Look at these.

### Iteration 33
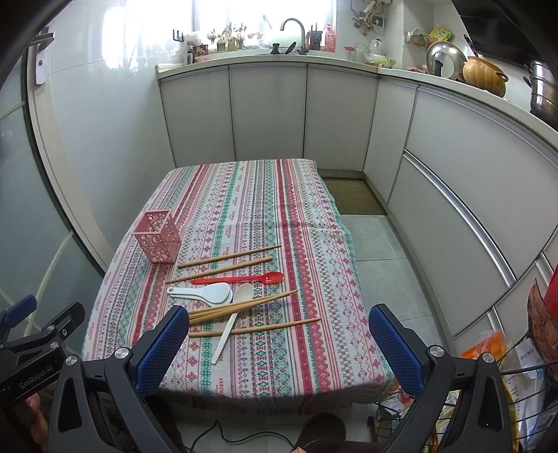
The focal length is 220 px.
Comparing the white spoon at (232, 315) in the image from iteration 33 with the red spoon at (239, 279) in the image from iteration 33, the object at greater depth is the red spoon.

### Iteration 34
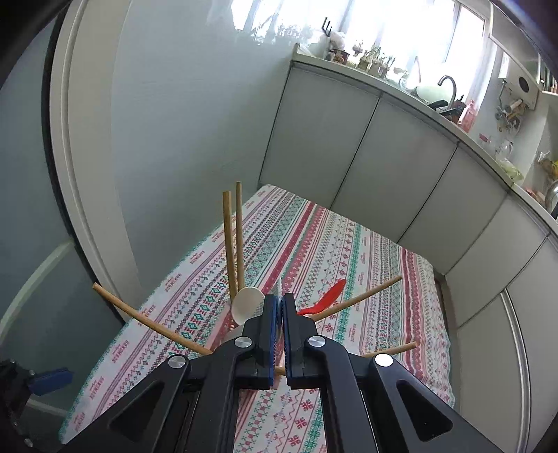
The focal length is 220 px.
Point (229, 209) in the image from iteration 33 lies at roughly 60.0cm from the camera.
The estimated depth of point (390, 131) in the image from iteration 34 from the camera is 73.5cm.
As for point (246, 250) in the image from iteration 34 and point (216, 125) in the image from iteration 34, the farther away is point (216, 125) in the image from iteration 34.
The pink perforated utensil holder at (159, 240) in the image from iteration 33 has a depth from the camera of 39.7cm.
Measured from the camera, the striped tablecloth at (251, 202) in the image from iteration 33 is 62.1cm away.
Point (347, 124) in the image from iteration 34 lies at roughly 79.2cm from the camera.
